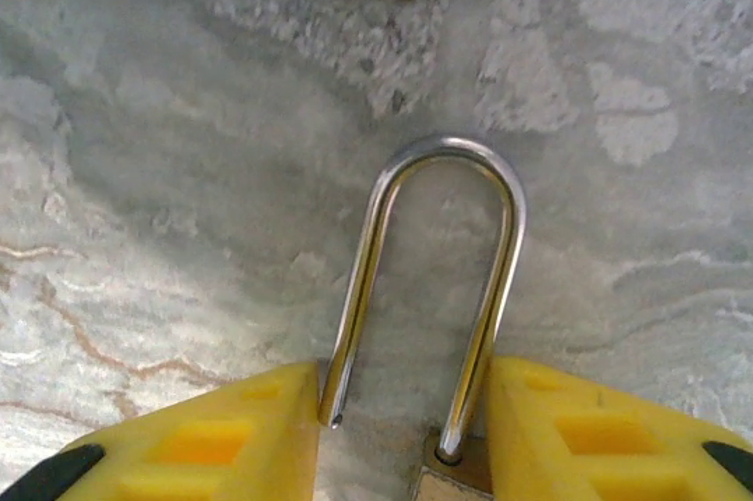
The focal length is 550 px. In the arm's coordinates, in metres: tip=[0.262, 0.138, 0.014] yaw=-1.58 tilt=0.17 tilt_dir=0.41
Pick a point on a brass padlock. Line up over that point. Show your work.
Brass padlock: pixel (444, 496)
Where the gripper would land: (404, 376)
Error right in the image ≈ 0.007 m
Error up in the image ≈ -0.023 m
Image right, in the arm's axes = (cos(yaw), sin(yaw)) = (cos(-1.58), sin(-1.58)) = (-0.009, -1.000)
Image up, in the arm's axes = (-sin(yaw), cos(yaw)) = (1.000, -0.009)
Move = error right * image right + error up * image up = 0.007 * (-0.009, -1.000) + (-0.023) * (1.000, -0.009) = (-0.023, -0.007) m
Target = tip + move = (0.262, 0.138) + (-0.023, -0.007) = (0.239, 0.131) m
Length of the move = sqrt((-0.023)^2 + (-0.007)^2) = 0.024 m
Lined up already (within 0.02 m)? 0.024 >= 0.02, so no
